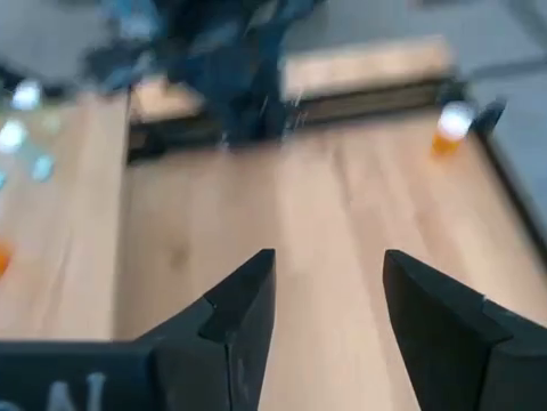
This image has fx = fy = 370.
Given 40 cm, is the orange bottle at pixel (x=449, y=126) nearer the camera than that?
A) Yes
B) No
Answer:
B
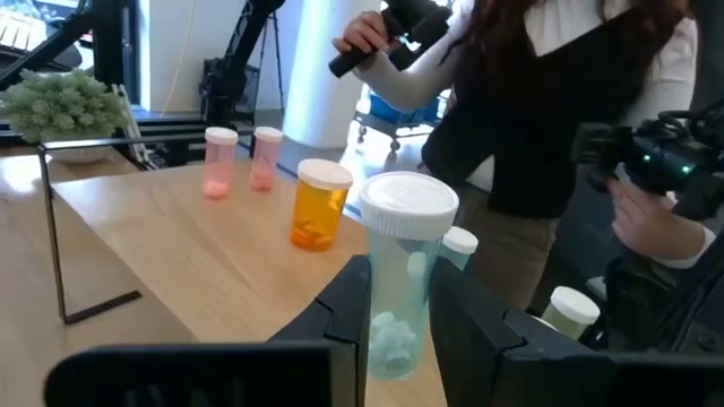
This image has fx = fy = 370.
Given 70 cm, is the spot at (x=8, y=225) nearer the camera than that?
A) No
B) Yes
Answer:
B
